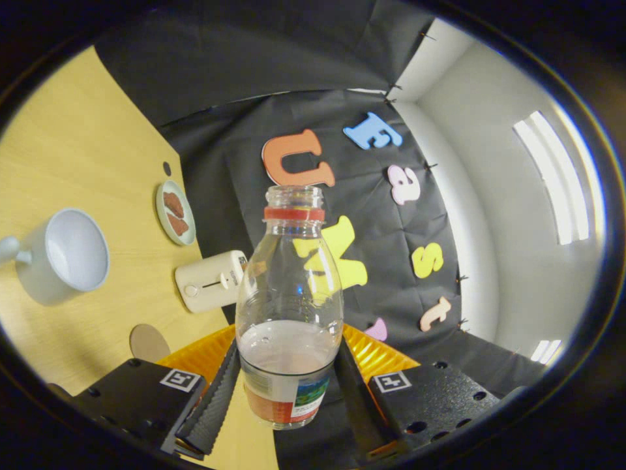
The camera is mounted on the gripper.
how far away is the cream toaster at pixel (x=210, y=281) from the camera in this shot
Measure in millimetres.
About 432 millimetres.

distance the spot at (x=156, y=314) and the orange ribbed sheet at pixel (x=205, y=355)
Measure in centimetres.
About 32.5 centimetres.

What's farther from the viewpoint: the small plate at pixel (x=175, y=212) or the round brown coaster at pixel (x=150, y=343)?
The small plate.

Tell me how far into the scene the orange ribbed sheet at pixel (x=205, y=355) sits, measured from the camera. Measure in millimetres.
About 84 millimetres.

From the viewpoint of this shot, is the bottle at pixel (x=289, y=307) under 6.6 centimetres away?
No.

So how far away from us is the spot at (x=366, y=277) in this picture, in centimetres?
About 96.3 centimetres.

